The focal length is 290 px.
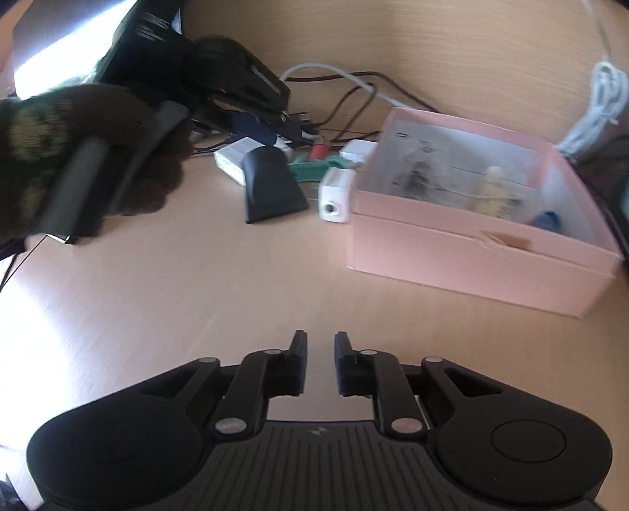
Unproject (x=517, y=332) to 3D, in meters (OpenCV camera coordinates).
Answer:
(0.141, 0.052, 0.168)

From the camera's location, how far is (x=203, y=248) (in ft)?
0.83

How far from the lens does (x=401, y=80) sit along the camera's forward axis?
0.33 m

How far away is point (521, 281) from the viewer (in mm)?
172

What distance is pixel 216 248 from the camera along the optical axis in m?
0.25

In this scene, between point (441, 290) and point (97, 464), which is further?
point (441, 290)

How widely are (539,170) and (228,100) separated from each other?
0.34 metres

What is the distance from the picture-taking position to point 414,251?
0.622 feet

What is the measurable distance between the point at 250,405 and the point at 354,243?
0.507 feet

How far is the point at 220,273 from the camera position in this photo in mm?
229

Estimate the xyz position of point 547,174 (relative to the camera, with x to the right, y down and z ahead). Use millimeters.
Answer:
(271, -100, 262)

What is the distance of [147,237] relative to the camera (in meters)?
0.28

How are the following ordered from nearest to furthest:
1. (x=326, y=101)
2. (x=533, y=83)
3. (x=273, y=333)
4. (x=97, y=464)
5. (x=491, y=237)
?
(x=97, y=464) → (x=491, y=237) → (x=273, y=333) → (x=533, y=83) → (x=326, y=101)

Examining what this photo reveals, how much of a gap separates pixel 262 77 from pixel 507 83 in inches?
12.05

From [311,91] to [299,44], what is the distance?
0.07 m

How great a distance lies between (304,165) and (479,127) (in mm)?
203

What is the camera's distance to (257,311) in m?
0.20

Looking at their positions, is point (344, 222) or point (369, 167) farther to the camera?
point (344, 222)

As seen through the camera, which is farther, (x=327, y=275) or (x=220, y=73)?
(x=327, y=275)

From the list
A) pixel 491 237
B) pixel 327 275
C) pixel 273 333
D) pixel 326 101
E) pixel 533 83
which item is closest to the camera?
pixel 491 237

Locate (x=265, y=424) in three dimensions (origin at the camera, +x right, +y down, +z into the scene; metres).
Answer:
(-0.011, 0.036, 0.056)

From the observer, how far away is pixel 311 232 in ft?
0.84

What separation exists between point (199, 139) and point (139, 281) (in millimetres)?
319
